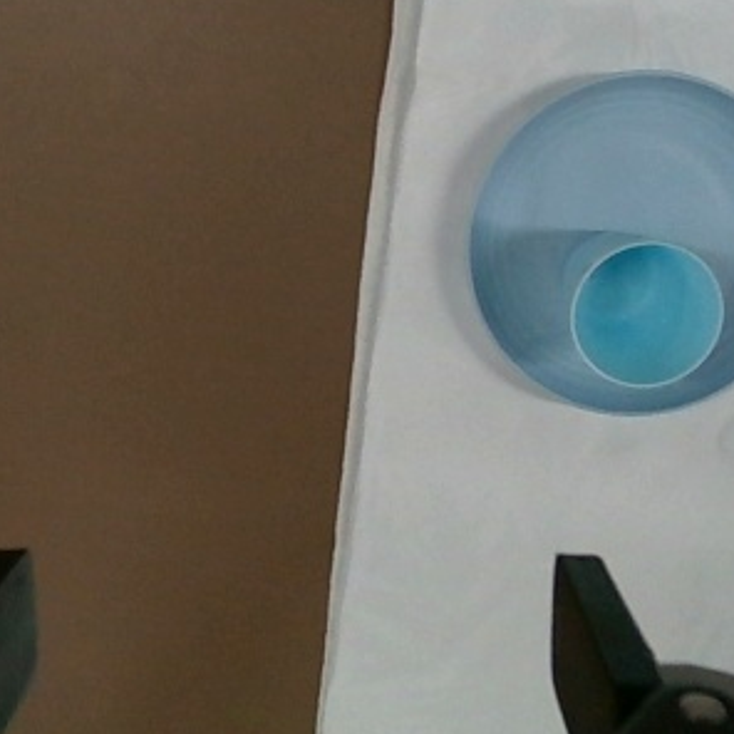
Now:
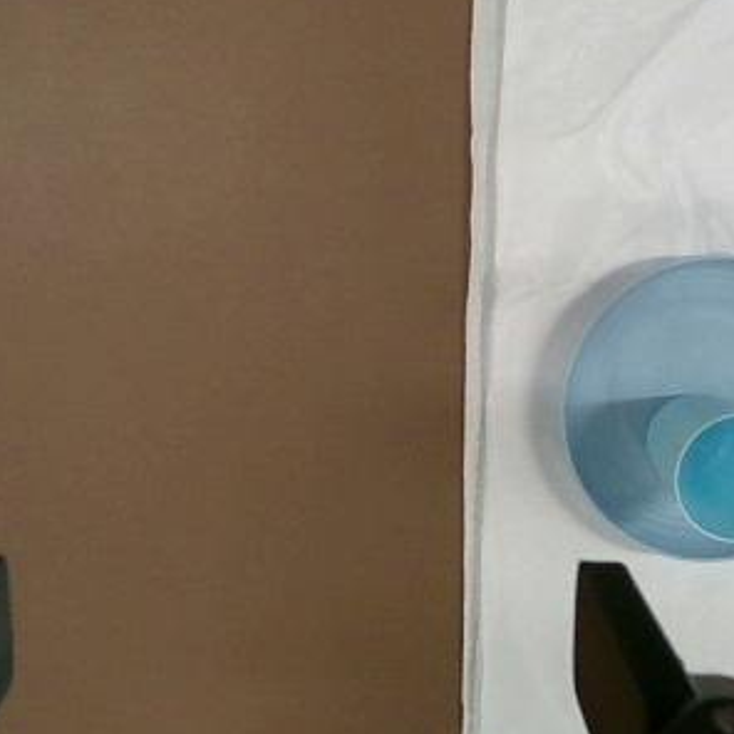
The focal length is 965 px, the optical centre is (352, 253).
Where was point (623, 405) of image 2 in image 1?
[542, 236]
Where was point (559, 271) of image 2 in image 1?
[487, 76]
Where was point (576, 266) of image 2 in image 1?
[507, 73]
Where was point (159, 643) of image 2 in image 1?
[21, 434]
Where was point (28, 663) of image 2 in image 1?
out of view
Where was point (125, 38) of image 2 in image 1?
out of view
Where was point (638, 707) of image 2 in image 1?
on the gripper
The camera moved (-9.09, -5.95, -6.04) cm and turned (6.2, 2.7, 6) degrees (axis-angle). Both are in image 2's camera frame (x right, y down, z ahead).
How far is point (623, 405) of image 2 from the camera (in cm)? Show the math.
Match in image 1: (542, 236)
Lens distortion: small
With the camera's turn undone = (542, 236) rotated by (-6.2, -2.7, -6) degrees = (498, 323)
Shift in x = 498 - 623 = -125 px
Pixels from centre = 498 - 352 = 146 px
Depth = (focal length * move right - pixels from centre * move ahead) / shift = (965 * (-9.09) - 146 * (-6.04)) / (-125) = (-8771.85 - (-881.84)) / (-125) = -7890.01 / (-125) = 63.1 cm
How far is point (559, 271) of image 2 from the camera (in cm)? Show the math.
Match in image 1: (487, 76)
Lens distortion: small
With the camera's turn undone = (487, 76) rotated by (-6.2, -2.7, -6) degrees = (426, 172)
Shift in x = 426 - 559 = -133 px
Pixels from centre = 426 - 352 = 74 px
Depth = (focal length * move right - pixels from centre * move ahead) / shift = (965 * (-9.09) - 74 * (-6.04)) / (-133) = (-8771.85 - (-446.96)) / (-133) = -8324.89 / (-133) = 62.6 cm
